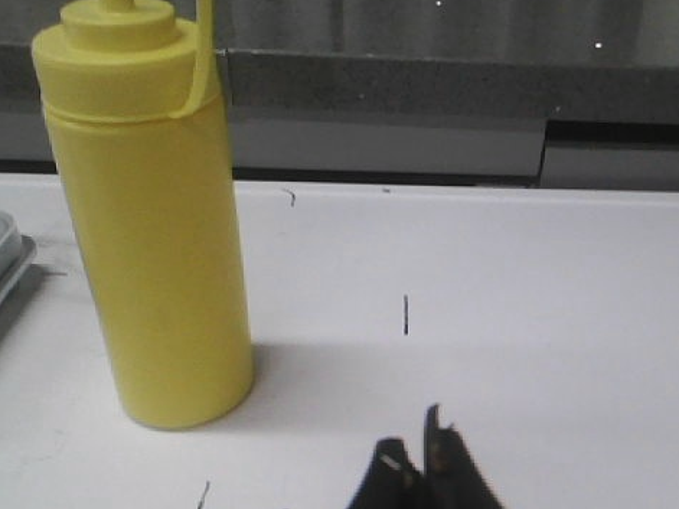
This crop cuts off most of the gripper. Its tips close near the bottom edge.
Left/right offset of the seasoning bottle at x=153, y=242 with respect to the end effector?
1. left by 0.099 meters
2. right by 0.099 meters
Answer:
1.
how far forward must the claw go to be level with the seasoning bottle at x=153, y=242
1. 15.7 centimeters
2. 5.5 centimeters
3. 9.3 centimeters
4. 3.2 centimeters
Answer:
1.
